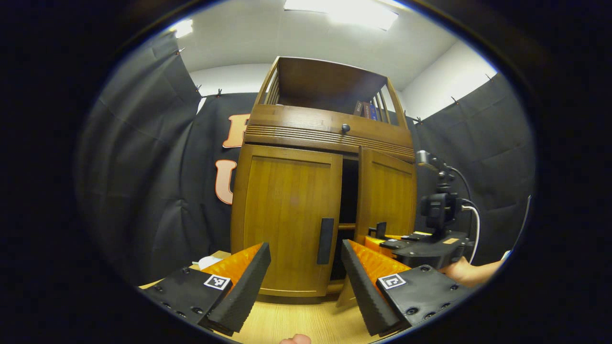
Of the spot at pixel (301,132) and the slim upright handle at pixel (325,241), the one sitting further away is the spot at pixel (301,132).
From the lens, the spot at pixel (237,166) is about 0.38 metres away.
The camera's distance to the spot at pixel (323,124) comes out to 0.43 metres.
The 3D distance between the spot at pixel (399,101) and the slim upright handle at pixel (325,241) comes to 0.70 metres.
